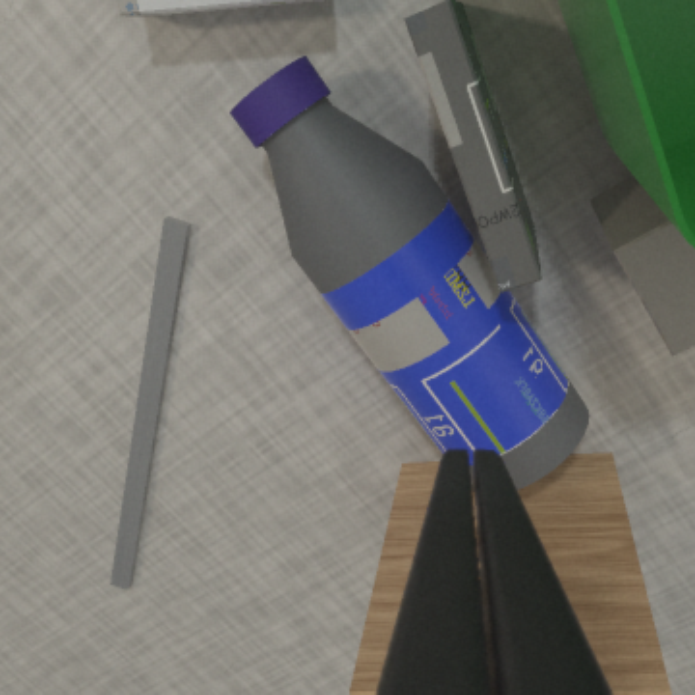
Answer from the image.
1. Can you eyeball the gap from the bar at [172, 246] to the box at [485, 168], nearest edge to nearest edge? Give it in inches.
4.3 in
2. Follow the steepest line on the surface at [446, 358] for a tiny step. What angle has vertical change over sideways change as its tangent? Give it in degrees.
7°
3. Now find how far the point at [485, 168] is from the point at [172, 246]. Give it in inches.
5.5 in
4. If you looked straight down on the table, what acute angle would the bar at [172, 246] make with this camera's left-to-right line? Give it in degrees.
75°
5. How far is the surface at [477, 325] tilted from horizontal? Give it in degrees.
39°
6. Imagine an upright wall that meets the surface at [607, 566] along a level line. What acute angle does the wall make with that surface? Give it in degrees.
0°
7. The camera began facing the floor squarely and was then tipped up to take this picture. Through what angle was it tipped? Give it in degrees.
27°
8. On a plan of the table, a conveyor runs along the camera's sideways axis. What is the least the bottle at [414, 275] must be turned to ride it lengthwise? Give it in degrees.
53°
